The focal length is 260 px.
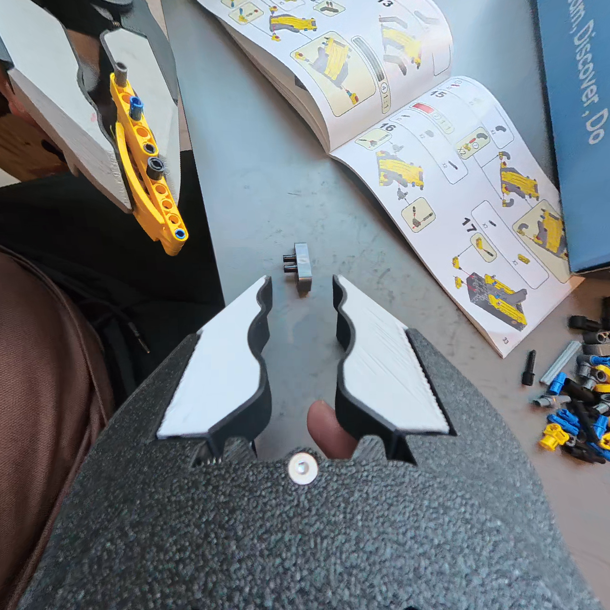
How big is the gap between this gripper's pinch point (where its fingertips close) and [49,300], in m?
0.226

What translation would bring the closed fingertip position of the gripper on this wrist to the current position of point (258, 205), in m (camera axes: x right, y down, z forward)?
(-0.031, -0.054, 0.021)

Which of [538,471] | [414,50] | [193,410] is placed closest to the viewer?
[193,410]

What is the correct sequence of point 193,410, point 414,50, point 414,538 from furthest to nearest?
point 414,50 > point 193,410 > point 414,538

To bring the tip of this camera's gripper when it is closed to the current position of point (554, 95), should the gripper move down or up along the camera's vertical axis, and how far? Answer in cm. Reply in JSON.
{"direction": "up", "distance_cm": 15.1}

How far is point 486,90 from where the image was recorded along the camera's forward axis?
0.626ft

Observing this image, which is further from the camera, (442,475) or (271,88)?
(271,88)

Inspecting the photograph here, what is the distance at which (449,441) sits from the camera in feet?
0.200

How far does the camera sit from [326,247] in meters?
0.173

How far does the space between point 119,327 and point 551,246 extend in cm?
36.6

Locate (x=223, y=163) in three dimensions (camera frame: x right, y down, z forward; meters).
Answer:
(-0.056, -0.098, 0.177)

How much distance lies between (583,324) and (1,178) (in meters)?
1.431

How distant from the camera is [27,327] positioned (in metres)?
0.188

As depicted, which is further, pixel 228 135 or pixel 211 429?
pixel 228 135

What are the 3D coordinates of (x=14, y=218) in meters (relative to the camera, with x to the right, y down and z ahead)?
(-0.289, -0.086, 0.255)

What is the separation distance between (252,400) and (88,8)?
0.708ft

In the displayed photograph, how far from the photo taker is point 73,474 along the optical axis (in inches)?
7.18

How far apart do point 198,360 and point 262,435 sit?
0.088 meters

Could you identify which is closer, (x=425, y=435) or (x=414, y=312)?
(x=425, y=435)

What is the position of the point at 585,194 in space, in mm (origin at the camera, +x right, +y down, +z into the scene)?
(192, -76, 175)

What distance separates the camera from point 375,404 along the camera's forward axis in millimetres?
69

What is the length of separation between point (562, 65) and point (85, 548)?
0.360 m

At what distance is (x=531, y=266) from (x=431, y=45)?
174 millimetres

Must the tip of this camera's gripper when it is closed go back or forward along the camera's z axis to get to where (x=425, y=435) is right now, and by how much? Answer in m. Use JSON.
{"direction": "back", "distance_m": 0.091}

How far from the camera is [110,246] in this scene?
266mm

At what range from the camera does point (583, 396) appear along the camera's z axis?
162mm

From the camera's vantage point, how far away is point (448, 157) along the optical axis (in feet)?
0.594
